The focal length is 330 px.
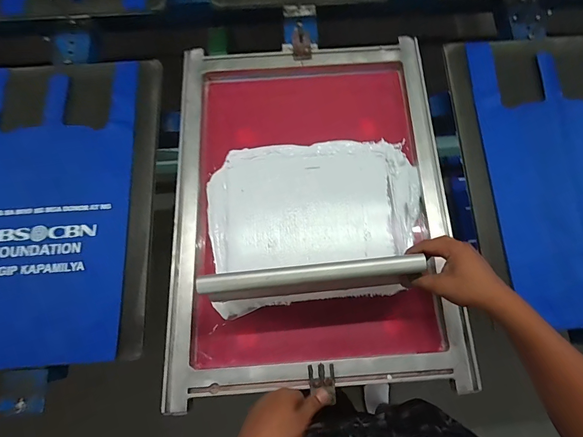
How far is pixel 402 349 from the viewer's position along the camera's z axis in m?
0.524

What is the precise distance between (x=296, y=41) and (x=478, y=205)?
1.611 ft

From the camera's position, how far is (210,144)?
2.195 ft

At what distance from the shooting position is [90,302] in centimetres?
62.9

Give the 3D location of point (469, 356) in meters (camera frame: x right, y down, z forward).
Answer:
(0.278, 0.215, 0.489)

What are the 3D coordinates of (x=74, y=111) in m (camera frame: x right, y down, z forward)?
(-0.433, -0.213, 0.730)

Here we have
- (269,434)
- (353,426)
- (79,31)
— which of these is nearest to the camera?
(269,434)

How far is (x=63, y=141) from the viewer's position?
2.358ft

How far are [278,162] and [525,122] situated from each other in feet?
1.625

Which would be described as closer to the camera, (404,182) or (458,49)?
(404,182)

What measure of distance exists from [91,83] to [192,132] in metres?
0.249

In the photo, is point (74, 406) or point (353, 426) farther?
point (74, 406)

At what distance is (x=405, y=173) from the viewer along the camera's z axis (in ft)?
2.014

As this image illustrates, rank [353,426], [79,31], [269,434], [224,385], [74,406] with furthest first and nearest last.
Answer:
[74,406]
[79,31]
[353,426]
[224,385]
[269,434]

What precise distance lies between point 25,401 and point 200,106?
0.602 metres

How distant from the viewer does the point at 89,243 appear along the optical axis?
652 mm

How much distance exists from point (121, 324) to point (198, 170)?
30.0 centimetres

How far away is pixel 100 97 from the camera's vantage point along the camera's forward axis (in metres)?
0.727

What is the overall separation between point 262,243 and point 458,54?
0.566 m

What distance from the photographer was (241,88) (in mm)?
692

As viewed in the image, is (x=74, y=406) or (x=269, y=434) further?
(x=74, y=406)

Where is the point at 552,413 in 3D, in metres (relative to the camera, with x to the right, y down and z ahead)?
(0.303, 0.227, 0.352)

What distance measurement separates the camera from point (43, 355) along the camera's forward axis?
0.621m
